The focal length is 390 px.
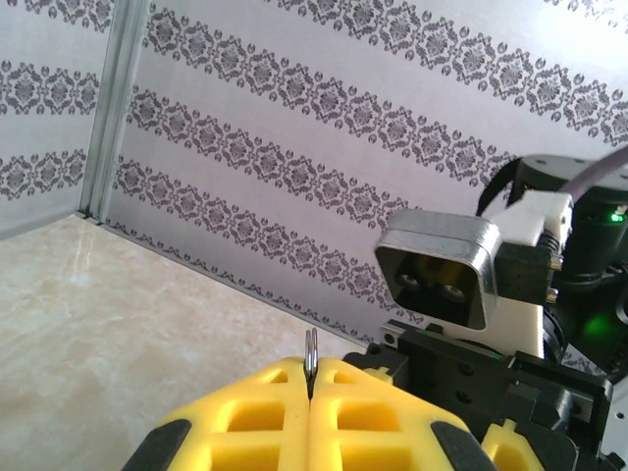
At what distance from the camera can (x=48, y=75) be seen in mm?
550

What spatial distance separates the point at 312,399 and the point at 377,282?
647 millimetres

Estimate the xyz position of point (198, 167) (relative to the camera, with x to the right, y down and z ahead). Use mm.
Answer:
(-197, -130, 700)

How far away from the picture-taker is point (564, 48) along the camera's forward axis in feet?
1.78

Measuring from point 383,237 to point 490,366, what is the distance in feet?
0.23

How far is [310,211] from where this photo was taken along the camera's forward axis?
0.69 meters

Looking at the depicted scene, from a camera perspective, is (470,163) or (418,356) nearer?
(418,356)

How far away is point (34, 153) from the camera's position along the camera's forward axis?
1.919 ft

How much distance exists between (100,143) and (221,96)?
0.802ft

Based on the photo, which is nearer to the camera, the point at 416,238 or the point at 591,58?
the point at 416,238

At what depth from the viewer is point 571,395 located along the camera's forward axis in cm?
14.7

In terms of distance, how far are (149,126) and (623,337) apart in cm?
71.4

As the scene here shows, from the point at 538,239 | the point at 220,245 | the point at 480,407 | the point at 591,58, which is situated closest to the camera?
the point at 538,239

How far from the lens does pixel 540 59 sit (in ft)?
1.81

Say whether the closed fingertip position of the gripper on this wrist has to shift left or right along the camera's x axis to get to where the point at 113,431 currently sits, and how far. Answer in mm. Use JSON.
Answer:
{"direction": "left", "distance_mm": 185}

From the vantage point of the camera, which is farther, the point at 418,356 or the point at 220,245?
the point at 220,245

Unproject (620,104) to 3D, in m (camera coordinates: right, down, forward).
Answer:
(0.453, -0.194, 0.553)

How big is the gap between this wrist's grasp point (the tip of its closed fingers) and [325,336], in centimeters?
55.4

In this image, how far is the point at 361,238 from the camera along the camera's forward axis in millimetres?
685

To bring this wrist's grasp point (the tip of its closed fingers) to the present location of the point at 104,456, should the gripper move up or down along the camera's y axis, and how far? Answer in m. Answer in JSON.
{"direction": "down", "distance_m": 0.159}

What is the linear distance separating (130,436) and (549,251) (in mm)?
390

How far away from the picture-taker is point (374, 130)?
624mm

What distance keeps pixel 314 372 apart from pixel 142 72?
0.72 meters

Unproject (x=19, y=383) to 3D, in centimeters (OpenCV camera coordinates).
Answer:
(-27.9, 14.0, 36.9)

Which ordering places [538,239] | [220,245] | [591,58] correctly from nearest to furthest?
1. [538,239]
2. [591,58]
3. [220,245]

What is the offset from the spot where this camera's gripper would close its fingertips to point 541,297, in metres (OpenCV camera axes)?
(0.082, -0.013, 0.041)

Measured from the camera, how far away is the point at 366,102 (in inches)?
24.13
